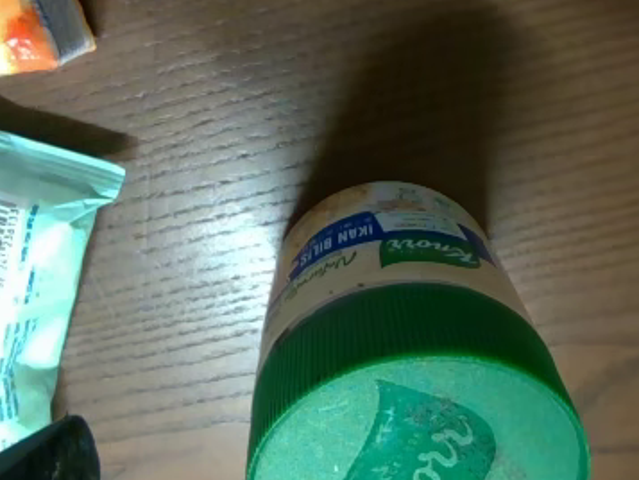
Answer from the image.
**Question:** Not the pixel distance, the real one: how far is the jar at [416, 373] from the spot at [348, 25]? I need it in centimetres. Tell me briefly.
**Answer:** Going straight from the jar at [416, 373] to the spot at [348, 25] covers 9.6 centimetres.

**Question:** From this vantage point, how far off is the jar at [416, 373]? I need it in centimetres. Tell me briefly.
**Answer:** The jar at [416, 373] lies at roughly 9.5 centimetres from the camera.

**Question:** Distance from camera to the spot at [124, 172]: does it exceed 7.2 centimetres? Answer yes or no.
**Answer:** yes

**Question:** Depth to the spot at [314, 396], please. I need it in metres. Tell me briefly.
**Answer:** The distance from the camera to the spot at [314, 396] is 0.098 metres.

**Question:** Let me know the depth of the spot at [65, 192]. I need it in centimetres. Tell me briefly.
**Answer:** Relative to the camera, the spot at [65, 192] sits at a depth of 15.5 centimetres.

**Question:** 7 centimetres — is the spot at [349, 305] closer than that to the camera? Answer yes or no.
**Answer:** no

